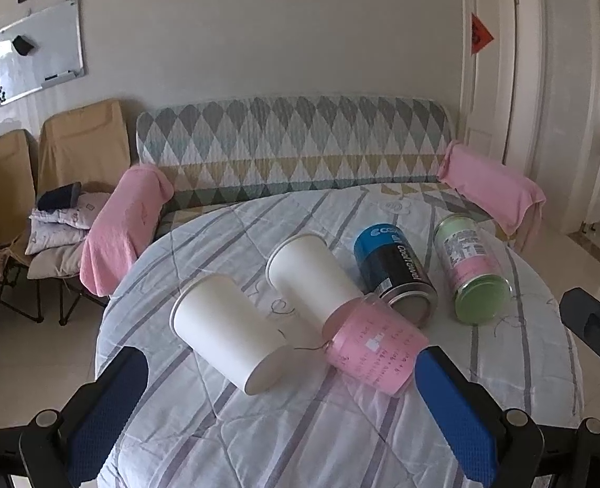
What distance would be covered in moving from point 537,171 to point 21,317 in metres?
3.680

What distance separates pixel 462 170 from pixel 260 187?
1.007 m

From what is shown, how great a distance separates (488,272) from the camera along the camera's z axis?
276 mm

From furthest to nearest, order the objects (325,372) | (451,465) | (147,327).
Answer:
(147,327), (325,372), (451,465)

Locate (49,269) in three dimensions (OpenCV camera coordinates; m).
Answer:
(-0.969, 0.092, 0.977)

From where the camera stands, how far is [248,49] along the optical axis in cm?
130.1

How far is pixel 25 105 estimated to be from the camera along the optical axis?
108.5 cm

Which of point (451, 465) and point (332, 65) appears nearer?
point (451, 465)

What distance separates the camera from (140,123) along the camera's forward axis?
4.085ft

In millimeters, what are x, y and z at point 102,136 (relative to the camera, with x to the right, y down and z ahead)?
(-893, -503, 1222)

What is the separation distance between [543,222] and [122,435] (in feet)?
9.344

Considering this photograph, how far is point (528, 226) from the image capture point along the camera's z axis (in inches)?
47.39

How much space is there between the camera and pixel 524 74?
73.08 inches

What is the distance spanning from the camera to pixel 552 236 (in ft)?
6.237

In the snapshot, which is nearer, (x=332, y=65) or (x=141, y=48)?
(x=141, y=48)

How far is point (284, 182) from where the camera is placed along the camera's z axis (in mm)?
1422

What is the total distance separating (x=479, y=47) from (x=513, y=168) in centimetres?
107.0

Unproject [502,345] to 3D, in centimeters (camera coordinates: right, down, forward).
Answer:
(20.7, 10.0, 26.9)

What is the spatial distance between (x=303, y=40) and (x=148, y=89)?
2.545 ft

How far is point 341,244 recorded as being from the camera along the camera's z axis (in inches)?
17.00

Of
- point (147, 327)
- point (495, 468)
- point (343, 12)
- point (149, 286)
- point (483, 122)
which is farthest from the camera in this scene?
point (483, 122)

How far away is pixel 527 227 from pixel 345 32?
49.93 inches
